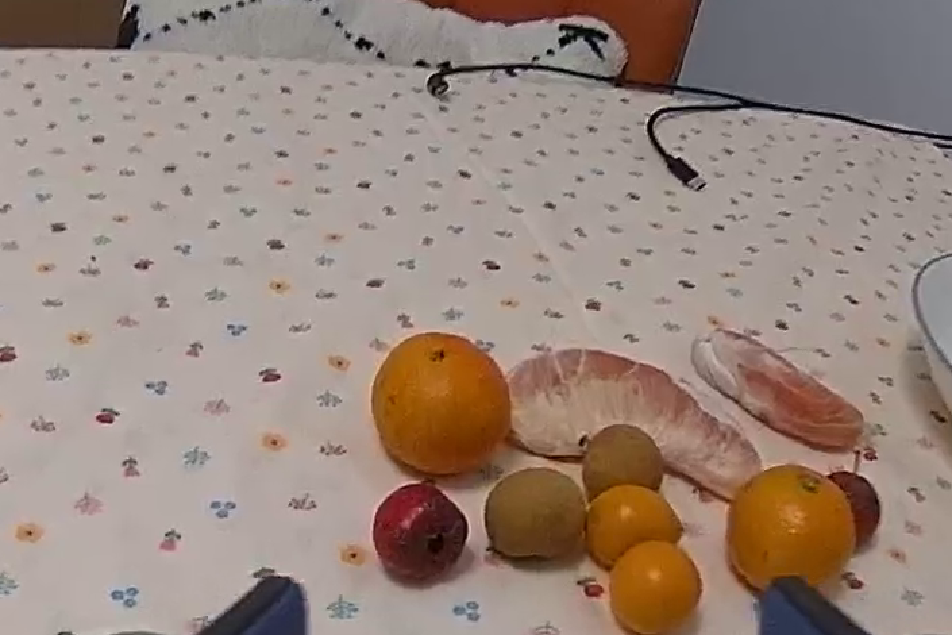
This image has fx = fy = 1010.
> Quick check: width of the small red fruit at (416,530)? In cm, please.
about 2.5 cm
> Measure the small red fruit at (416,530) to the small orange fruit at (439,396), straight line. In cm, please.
about 4.5 cm
